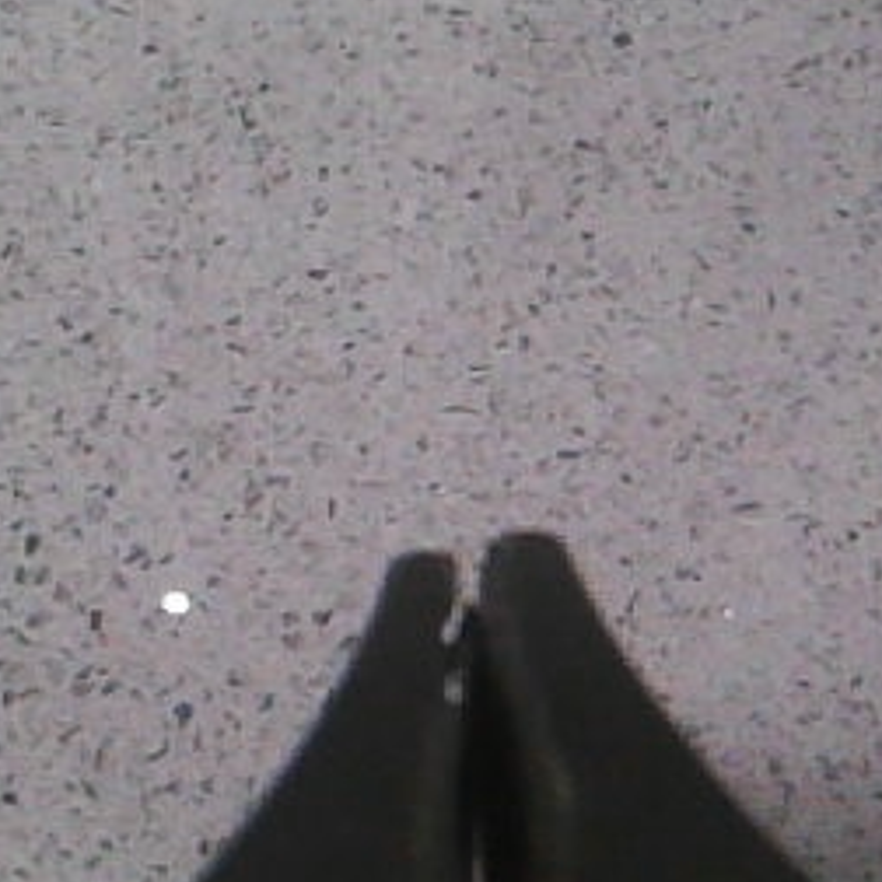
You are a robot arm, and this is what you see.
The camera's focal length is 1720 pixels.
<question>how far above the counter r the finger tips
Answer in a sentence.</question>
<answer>The drop is 12.5cm.</answer>
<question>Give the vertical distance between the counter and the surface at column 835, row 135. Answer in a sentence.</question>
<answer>Its height is 0.0cm.</answer>
